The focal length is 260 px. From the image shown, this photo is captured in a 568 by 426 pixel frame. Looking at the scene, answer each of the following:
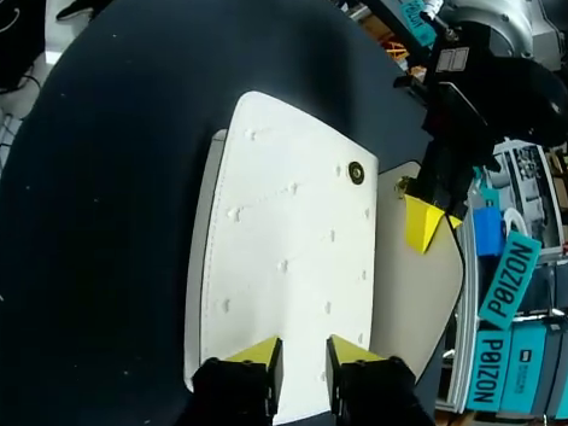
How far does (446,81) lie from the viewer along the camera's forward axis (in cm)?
12.9

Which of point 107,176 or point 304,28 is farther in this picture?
point 304,28

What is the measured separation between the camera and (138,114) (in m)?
0.163

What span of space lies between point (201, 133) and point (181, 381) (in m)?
0.190

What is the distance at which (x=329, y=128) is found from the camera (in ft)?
0.600

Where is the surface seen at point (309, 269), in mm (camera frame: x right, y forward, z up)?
(15, 152, -34)

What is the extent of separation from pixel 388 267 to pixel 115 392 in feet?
0.747

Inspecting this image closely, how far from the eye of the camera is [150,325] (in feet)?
0.462

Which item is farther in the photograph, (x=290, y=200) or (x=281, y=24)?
(x=281, y=24)

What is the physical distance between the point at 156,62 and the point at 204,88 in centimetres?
5.5

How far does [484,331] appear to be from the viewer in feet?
2.163

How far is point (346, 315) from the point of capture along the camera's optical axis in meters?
0.163

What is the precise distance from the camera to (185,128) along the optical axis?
0.186 meters

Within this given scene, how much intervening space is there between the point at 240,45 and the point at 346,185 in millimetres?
202

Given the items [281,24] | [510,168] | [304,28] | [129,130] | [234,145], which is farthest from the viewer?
[510,168]

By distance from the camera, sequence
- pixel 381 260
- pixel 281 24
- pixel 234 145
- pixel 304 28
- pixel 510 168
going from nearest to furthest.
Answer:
pixel 234 145, pixel 381 260, pixel 281 24, pixel 304 28, pixel 510 168

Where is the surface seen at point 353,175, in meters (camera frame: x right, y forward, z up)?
(0.053, 0.188, 0.029)

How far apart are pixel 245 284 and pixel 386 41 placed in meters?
3.347

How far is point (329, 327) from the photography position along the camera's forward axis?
0.153 m

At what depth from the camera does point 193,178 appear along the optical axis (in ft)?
0.602

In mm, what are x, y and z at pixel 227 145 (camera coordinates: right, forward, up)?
(-31, 136, 38)

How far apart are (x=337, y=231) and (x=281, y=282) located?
5.4 cm

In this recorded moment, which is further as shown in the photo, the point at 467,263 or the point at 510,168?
the point at 510,168
